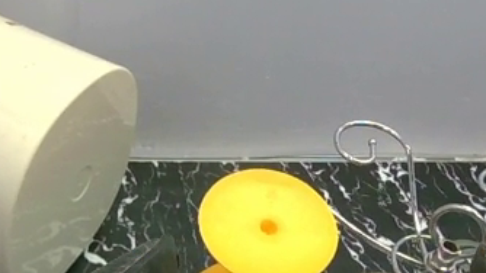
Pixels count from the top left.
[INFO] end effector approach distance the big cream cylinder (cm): 23.1
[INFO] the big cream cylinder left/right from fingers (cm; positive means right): -25.1
